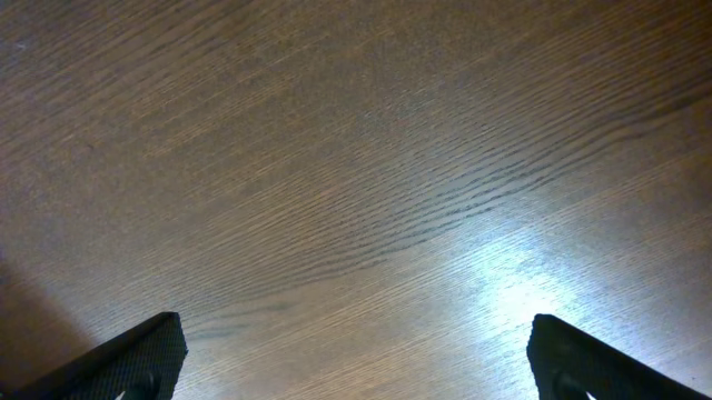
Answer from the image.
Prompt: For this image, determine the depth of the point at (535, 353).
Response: I'd estimate 3.6 inches.

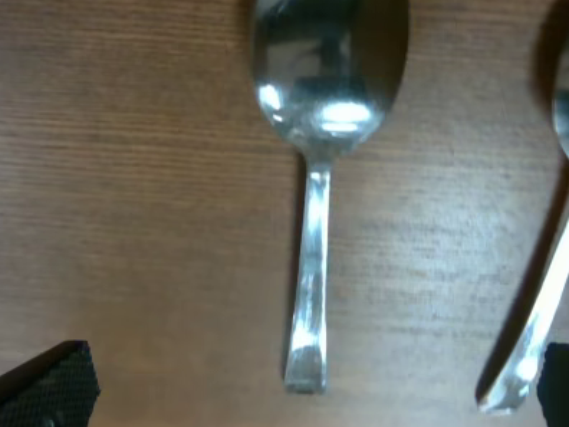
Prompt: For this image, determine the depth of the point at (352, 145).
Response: I'd estimate 5.3 inches.

